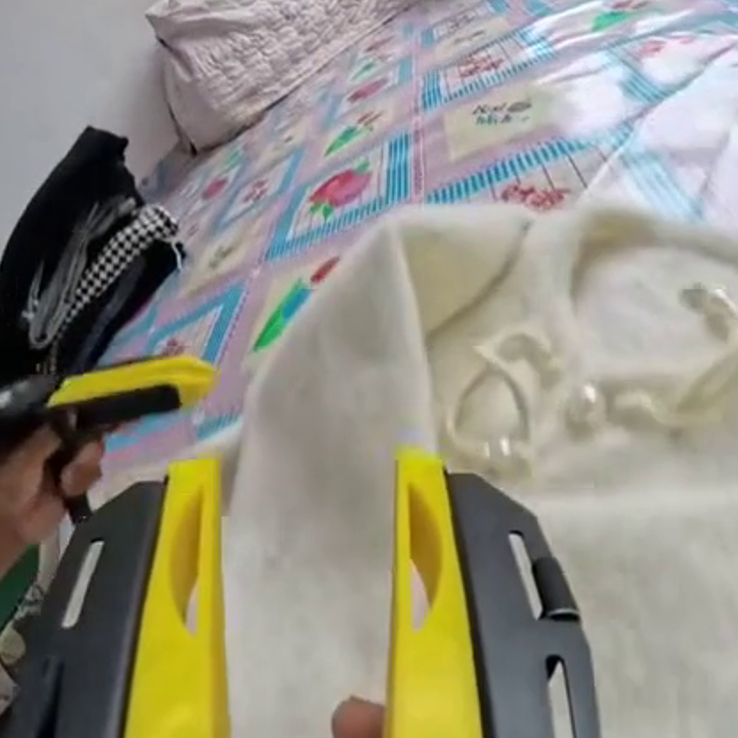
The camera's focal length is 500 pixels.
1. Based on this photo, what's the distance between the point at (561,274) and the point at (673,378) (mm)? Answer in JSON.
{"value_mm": 113}
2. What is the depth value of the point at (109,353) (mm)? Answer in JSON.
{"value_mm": 891}
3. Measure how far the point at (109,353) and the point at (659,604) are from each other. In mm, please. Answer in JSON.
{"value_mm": 963}
